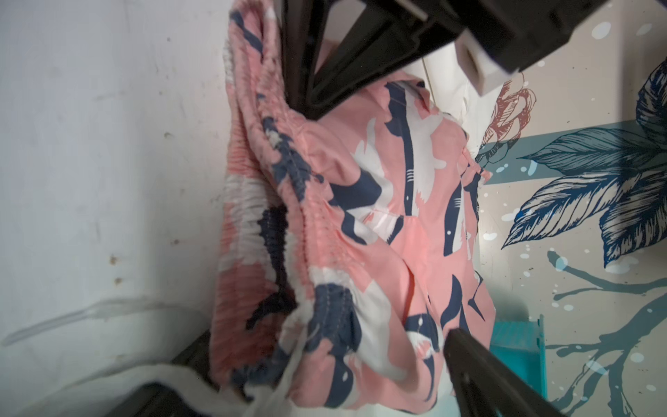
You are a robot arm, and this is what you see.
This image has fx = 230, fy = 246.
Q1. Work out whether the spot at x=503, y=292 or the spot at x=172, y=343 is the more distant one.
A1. spot at x=503, y=292

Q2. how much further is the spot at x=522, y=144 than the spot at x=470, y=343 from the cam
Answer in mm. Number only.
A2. 390

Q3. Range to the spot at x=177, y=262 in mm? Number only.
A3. 86

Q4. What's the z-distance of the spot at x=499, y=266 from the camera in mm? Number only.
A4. 524

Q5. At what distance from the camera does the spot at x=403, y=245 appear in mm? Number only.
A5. 170

